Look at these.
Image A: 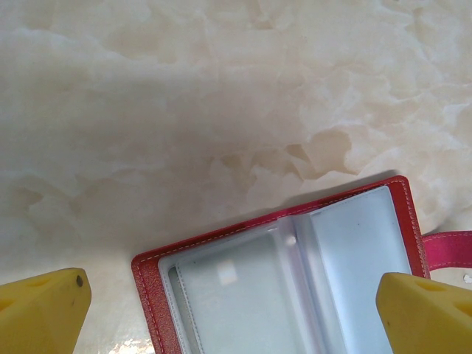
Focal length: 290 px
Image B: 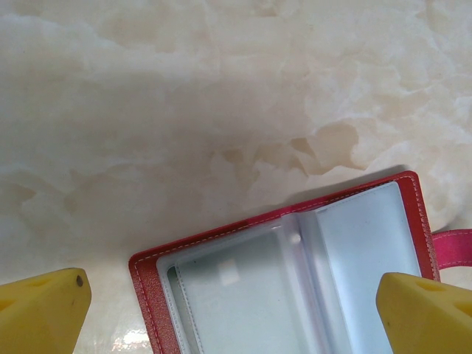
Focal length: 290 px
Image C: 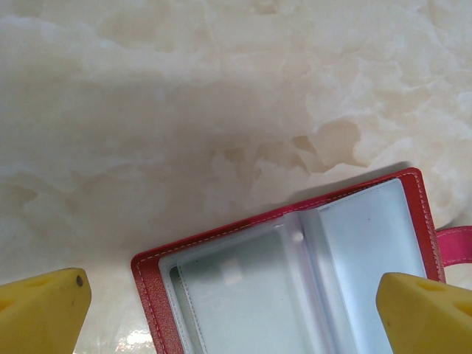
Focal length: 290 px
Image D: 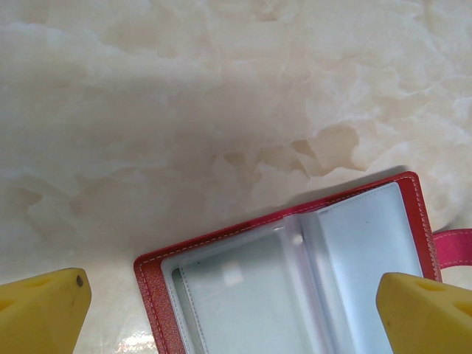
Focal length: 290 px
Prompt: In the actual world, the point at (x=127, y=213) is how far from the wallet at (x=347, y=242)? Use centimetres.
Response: 11.3

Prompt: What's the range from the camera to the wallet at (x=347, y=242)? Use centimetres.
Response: 15.4

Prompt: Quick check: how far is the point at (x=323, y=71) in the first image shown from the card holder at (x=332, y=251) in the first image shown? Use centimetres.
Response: 10.1

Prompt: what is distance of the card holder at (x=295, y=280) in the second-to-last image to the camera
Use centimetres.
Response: 14.8

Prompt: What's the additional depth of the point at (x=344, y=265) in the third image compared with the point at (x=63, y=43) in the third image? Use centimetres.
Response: 2.4

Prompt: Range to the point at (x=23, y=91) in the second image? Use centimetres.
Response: 12.4

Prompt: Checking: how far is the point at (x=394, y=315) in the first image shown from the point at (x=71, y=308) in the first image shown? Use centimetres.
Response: 9.6

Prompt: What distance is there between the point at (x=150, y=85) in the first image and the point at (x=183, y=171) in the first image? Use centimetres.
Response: 4.5

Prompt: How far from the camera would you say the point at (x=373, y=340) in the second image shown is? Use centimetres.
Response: 15.5

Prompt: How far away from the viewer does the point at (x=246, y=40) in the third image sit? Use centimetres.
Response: 14.4

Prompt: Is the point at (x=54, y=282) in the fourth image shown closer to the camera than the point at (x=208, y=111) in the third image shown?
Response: Yes.

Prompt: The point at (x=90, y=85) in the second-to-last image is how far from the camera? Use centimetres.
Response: 13.0

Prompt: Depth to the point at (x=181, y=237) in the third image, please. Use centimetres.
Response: 13.8

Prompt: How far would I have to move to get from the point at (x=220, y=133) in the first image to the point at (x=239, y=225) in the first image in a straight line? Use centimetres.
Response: 4.9

